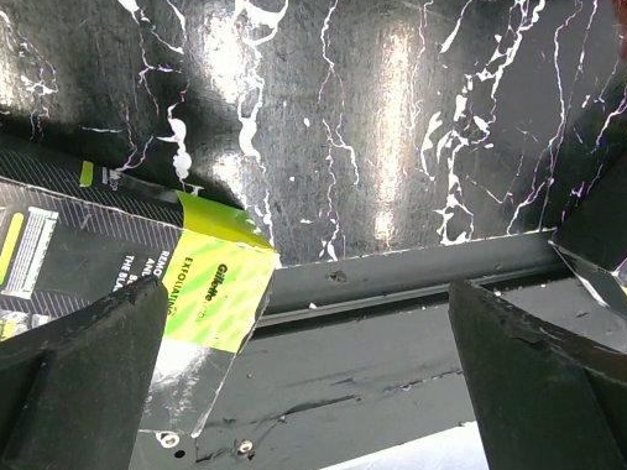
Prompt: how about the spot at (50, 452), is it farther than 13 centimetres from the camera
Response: no

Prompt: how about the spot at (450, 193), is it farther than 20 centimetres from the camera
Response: yes

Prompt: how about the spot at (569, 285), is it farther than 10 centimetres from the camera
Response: yes

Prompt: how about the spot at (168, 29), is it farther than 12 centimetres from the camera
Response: yes

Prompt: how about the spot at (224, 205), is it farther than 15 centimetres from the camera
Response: yes

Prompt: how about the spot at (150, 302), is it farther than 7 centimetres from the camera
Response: yes

